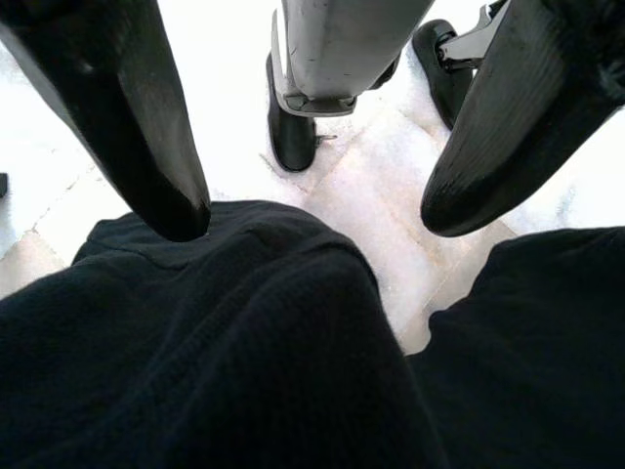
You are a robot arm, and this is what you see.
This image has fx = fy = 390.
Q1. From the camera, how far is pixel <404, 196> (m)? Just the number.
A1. 0.635

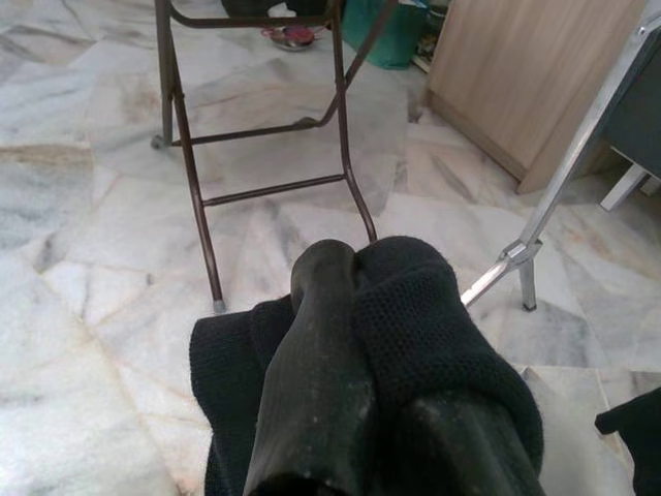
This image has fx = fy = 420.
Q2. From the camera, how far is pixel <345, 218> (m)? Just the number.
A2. 1.091

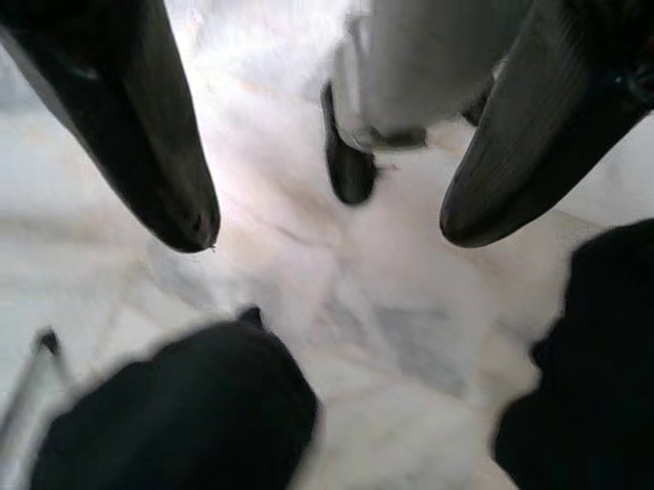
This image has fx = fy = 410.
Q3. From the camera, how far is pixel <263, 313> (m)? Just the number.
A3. 0.597

